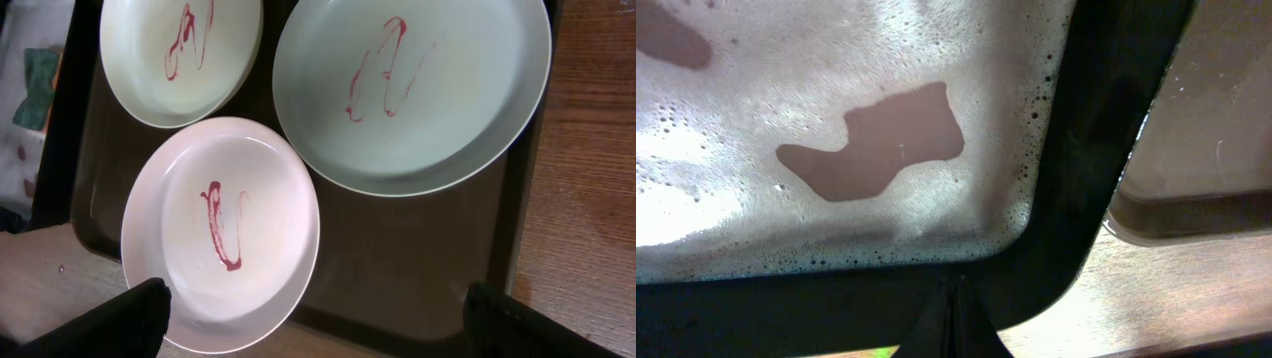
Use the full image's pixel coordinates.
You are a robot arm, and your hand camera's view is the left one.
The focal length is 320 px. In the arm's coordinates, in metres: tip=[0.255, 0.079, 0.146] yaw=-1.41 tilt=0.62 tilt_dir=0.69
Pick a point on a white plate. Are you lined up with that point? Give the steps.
White plate: pixel (221, 229)
Spot straight below the gripper: (386, 243)
Error right in the picture ~ -0.136 m
Error up in the picture ~ 0.008 m
Picture right, in the arm's axes = (cos(yaw), sin(yaw)) = (cos(-1.41), sin(-1.41)) = (0.160, -0.987)
Picture up, in the arm's axes = (-sin(yaw), cos(yaw)) = (0.987, 0.160)
Move = error right * picture right + error up * picture up = -0.136 * (0.160, -0.987) + 0.008 * (0.987, 0.160) = (-0.014, 0.136) m
Target = tip + move = (0.255, 0.079) + (-0.014, 0.136) = (0.241, 0.215) m
Length of the move = sqrt((-0.014)**2 + 0.136**2) = 0.137 m
Lined up (within 0.02 m)? 0.137 >= 0.02, so no
